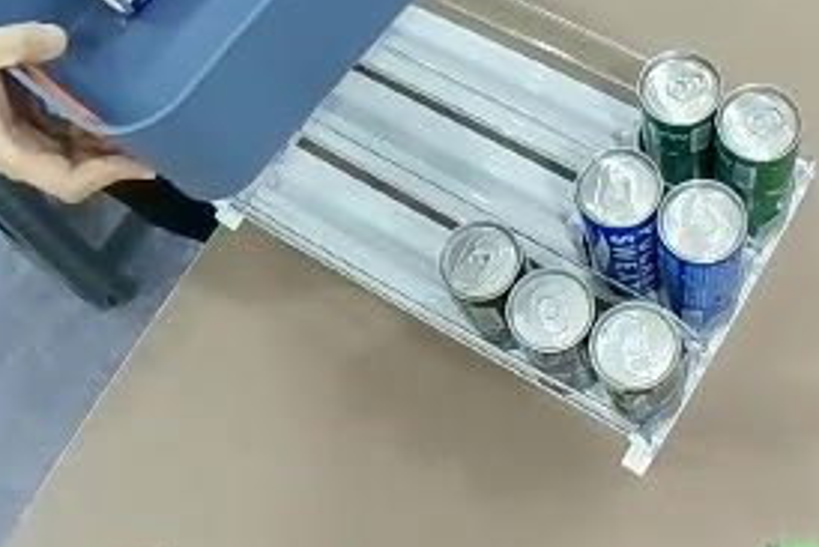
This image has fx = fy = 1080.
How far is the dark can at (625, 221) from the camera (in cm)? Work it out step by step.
True span ~ 4.3 cm
Edge pixels: (582, 219), (657, 224)
Apparent span = sqrt((657 - 582)**2 + (224 - 219)**2) = 75 px
Depth = focal length * true span / apparent span = 1080 * 4.3 / 75 = 61.9 cm
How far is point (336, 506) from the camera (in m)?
0.725
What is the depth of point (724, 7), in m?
0.810
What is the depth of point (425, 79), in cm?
83.1
